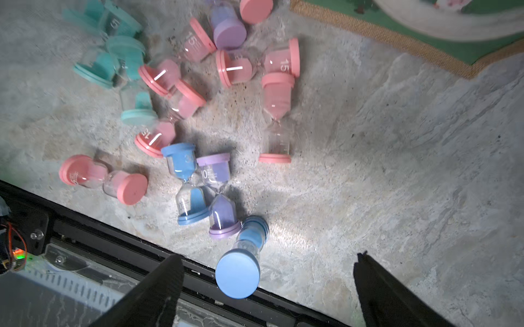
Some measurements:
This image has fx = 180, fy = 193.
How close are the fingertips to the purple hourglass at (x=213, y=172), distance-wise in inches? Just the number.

6.9

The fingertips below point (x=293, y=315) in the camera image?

no

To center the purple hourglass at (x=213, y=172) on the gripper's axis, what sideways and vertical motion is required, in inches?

2.9 left, 1.4 down

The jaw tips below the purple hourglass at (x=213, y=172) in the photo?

yes

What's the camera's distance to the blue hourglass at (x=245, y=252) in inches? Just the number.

7.6

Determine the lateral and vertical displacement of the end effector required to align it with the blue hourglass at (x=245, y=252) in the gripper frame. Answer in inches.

0.9 left, 3.1 down

